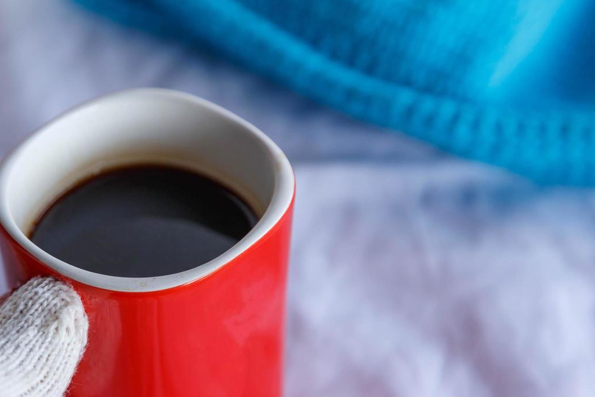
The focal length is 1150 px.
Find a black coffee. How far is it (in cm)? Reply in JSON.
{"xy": [142, 222], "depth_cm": 32.9}
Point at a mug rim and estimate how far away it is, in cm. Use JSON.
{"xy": [147, 281], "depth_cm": 27.4}
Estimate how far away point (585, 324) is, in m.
0.379
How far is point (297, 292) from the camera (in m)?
0.396
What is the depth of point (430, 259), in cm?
40.2
